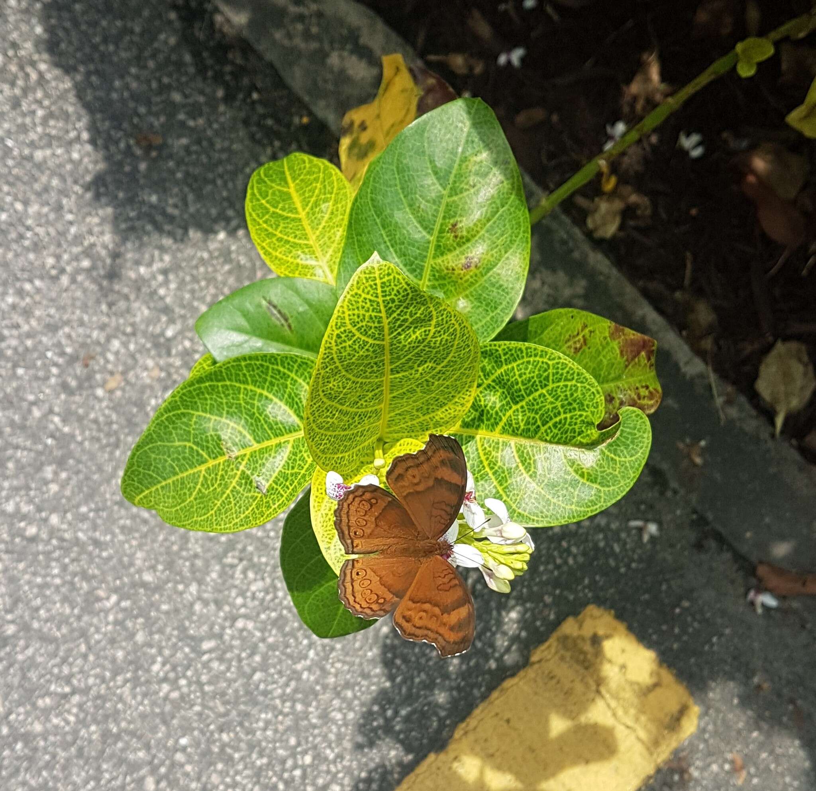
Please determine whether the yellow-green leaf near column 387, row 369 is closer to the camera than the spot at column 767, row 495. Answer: yes
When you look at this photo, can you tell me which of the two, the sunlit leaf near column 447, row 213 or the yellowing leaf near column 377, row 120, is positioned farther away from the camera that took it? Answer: the yellowing leaf
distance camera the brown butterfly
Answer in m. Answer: ~0.269 meters
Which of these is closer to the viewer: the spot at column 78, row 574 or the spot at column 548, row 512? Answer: the spot at column 548, row 512
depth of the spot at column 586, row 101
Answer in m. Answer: ~0.458 meters
